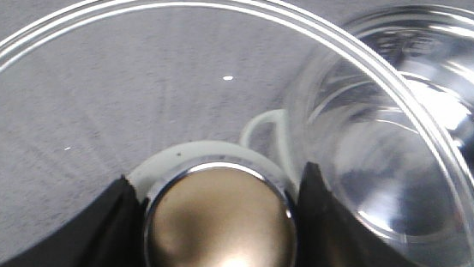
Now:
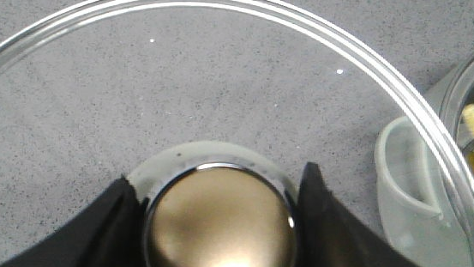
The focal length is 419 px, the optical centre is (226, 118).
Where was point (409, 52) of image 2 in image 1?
[289, 52]
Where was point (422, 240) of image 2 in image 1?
hidden
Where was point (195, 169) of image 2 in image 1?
moved
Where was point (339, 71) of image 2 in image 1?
[229, 80]
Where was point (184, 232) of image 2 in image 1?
moved
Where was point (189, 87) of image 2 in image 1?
[86, 120]
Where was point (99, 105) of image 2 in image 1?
out of view
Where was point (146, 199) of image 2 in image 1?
on the gripper
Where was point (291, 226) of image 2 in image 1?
moved
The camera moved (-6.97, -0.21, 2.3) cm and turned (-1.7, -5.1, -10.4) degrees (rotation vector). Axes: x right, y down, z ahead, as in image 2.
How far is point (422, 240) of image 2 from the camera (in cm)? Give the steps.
In image 1: hidden, so can't triangulate
Estimated depth ~ 33.4 cm
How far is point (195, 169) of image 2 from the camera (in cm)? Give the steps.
In image 1: it moved, so can't triangulate
Estimated depth ~ 11.2 cm
